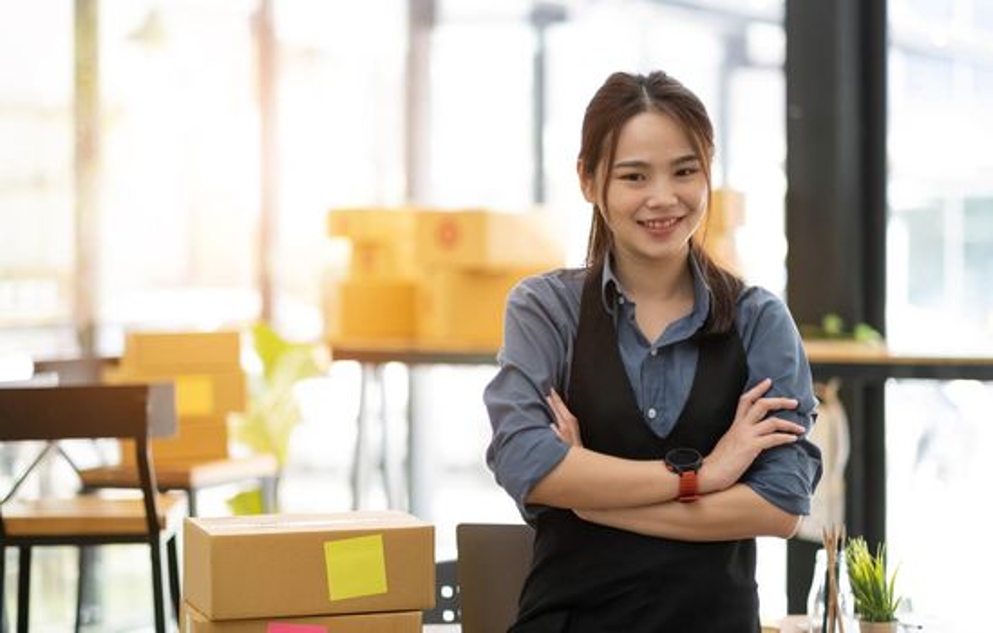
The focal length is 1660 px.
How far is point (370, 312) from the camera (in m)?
5.770
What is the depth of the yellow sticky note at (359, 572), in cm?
227.5
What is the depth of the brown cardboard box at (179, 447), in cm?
486.7
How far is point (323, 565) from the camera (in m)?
2.264
